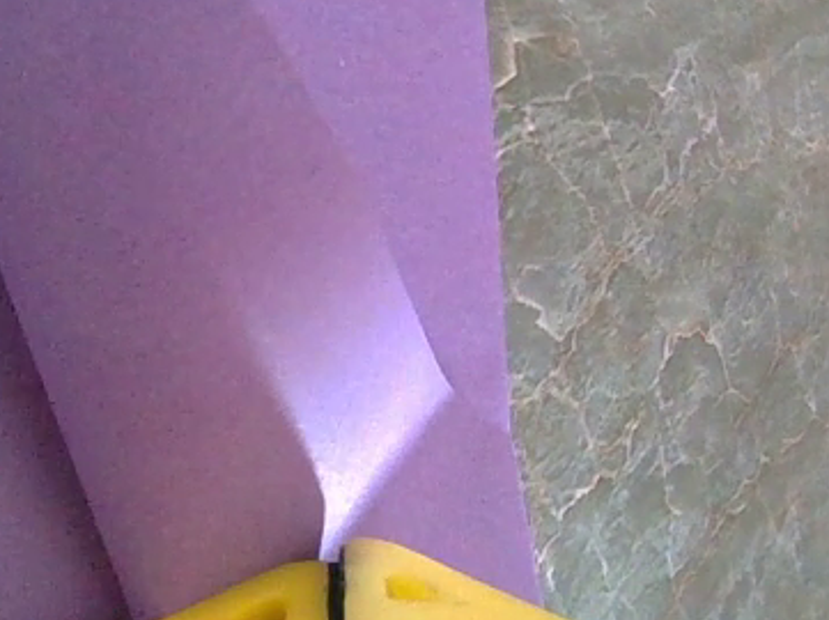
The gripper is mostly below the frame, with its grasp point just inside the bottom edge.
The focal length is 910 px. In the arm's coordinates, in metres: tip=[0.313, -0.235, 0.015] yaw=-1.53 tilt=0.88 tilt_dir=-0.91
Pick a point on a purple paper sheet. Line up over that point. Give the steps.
Purple paper sheet: at (237, 361)
Where the gripper would land: (316, 583)
Error right in the image ~ -0.014 m
Error up in the image ~ 0.026 m
Image right, in the arm's axes = (cos(yaw), sin(yaw)) = (cos(-1.53), sin(-1.53)) = (0.041, -0.999)
Image up, in the arm's axes = (-sin(yaw), cos(yaw)) = (0.999, 0.041)
Move = error right * image right + error up * image up = -0.014 * (0.041, -0.999) + 0.026 * (0.999, 0.041) = (0.025, 0.015) m
New position = tip + move = (0.313, -0.235) + (0.025, 0.015) = (0.338, -0.220) m
Distance to move = sqrt(0.025**2 + 0.015**2) = 0.029 m
Already lined up (within 0.02 m)? 0.029 >= 0.02, so no
